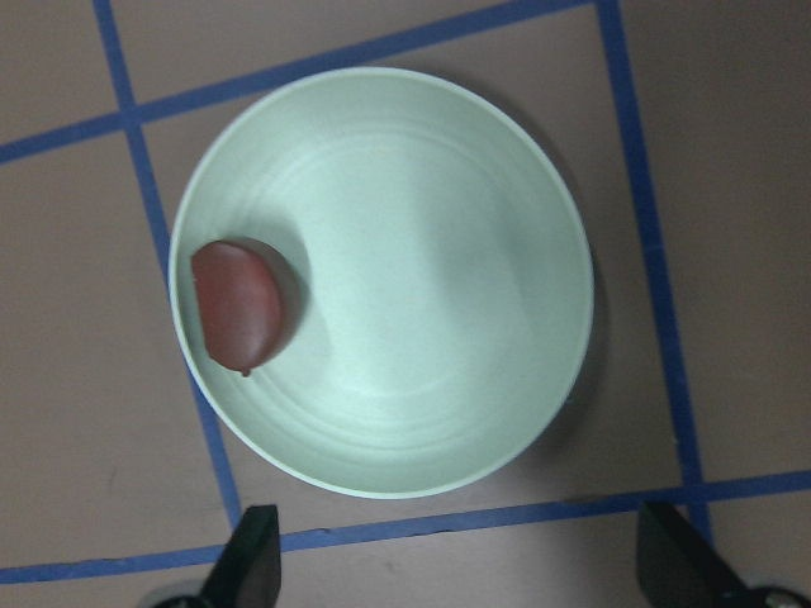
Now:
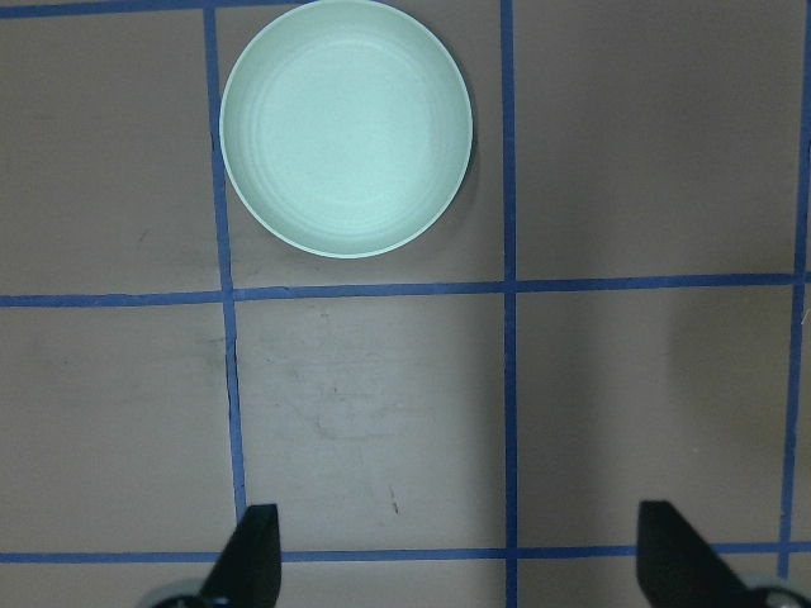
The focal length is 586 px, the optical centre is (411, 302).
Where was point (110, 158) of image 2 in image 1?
[49, 374]
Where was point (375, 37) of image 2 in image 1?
[393, 122]
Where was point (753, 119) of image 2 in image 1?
out of view
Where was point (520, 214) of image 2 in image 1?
[696, 371]
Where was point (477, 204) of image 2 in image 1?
[614, 365]
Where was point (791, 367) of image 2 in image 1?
out of view
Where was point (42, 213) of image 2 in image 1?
out of view
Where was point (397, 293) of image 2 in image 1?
[501, 522]
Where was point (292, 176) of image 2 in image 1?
[303, 365]
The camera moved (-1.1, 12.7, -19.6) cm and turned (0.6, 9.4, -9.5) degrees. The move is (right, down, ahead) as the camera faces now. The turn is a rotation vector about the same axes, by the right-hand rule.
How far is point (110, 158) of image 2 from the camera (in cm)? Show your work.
In image 1: (49, 374)
Lens distortion: small
Without the rotation = (49, 374) rotated by (-0.6, -9.4, 9.5) degrees = (-109, 313)
Parallax in x = -109 - 110 = -219 px
Pixels from centre = -109 - 411 = -520 px
Depth = (focal length * move right - pixels from centre * move ahead) / parallax = (586 * (-1.1) - (-520) * (-19.6)) / (-219) = (-644.6 - 10192) / (-219) = -10836.6 / (-219) = 49.5 cm
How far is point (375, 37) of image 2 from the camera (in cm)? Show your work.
In image 1: (393, 122)
Lens distortion: small
Without the rotation = (393, 122) rotated by (-0.6, -9.4, 9.5) degrees = (326, 118)
Parallax in y = 118 - 37 = 81 px
Pixels from centre = 118 - 302 = -184 px
Depth = (focal length * move down - pixels from centre * move ahead) / parallax = (586 * 12.7 - (-184) * (-19.6)) / 81 = (7442.2 - 3606.4) / 81 = 3835.8 / 81 = 47.4 cm
